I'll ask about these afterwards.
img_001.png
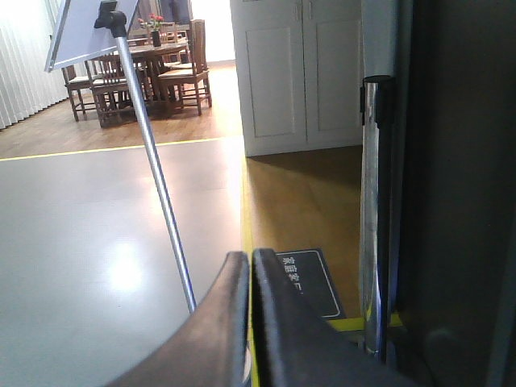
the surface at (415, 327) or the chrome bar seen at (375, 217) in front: The chrome bar seen at (375, 217).
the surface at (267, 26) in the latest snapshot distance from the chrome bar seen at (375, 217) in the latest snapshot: 2.25 metres.
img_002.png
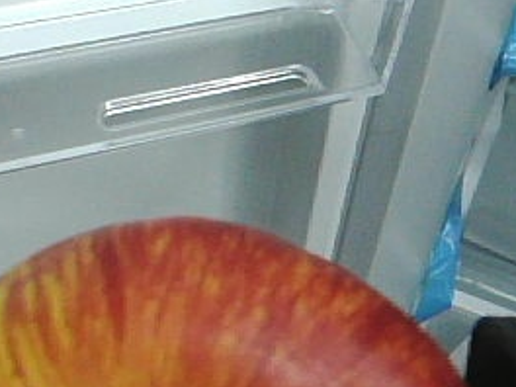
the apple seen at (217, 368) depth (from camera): 0.09 metres.
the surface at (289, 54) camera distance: 0.38 metres.
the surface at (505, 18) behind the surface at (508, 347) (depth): 0.56 metres.
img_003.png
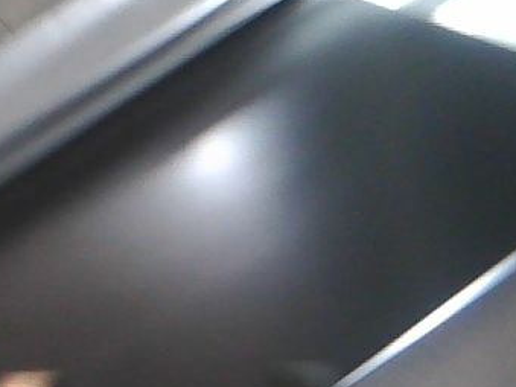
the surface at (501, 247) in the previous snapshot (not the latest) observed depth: 1.34 metres.
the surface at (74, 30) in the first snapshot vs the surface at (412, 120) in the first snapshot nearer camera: The surface at (74, 30) in the first snapshot.
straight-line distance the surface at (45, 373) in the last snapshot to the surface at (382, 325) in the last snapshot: 0.11 metres.
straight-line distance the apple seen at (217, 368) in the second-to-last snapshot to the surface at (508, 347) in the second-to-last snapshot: 0.04 metres.
